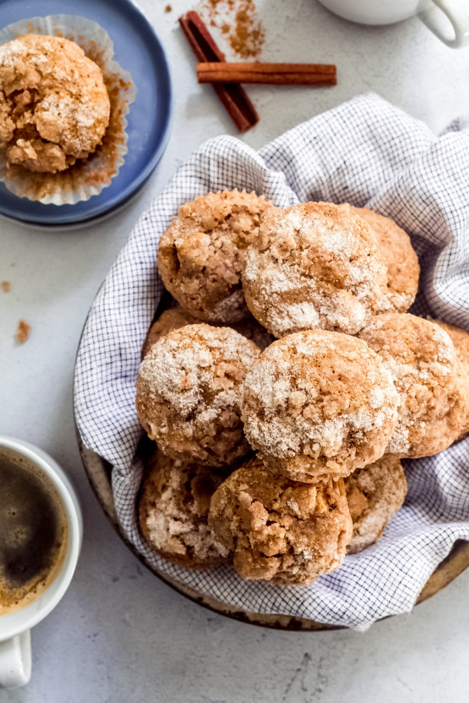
The cinnamon stick at (267,74) is how far from the camera?
[1] 105.8 cm
[2] 27.9 cm
[3] 54.4 cm
Answer: 3
How long is the cinnamon stick at (267,74), as best you can tell?
[1] 70.0 cm
[2] 16.5 cm
[3] 8.0 cm
[4] 34.0 cm
Answer: 3
Quick check: width of the cinnamon stick at (267,74)?
Answer: 1.1 cm.
